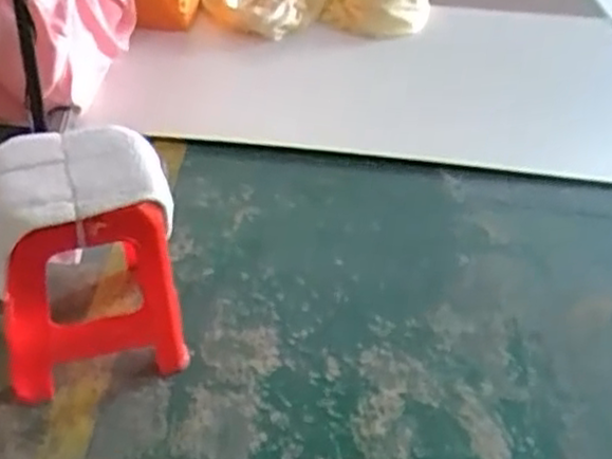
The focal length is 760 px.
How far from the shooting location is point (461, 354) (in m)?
1.791

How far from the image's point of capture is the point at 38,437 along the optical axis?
59.04 inches

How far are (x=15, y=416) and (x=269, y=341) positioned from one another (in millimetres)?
554

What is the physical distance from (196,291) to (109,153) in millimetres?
484

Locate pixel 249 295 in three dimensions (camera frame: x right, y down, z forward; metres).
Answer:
(-0.136, 0.161, 1.840)

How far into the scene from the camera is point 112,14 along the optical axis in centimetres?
257.4

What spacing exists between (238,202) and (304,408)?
806 mm

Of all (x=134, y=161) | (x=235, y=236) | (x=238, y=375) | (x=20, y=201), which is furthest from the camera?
(x=235, y=236)

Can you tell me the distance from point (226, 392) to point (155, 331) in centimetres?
21.1

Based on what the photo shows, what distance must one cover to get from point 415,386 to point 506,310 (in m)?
0.356

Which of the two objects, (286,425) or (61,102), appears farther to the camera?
(61,102)

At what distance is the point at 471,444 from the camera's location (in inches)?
62.17

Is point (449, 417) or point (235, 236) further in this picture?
point (235, 236)

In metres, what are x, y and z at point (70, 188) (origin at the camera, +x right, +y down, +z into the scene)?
(-0.444, -0.077, 1.428)

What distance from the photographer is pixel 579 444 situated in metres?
1.576

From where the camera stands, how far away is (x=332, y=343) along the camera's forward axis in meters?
1.828

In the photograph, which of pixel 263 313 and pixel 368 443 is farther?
pixel 263 313

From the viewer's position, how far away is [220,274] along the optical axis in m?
2.036

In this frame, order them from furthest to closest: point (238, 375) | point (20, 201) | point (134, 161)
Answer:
1. point (238, 375)
2. point (134, 161)
3. point (20, 201)

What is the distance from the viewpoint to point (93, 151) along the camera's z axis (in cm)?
148.0

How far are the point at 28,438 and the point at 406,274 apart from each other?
102.6 cm

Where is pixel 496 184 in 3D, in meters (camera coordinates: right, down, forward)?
(0.574, -0.136, 2.278)

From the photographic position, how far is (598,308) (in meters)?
1.847
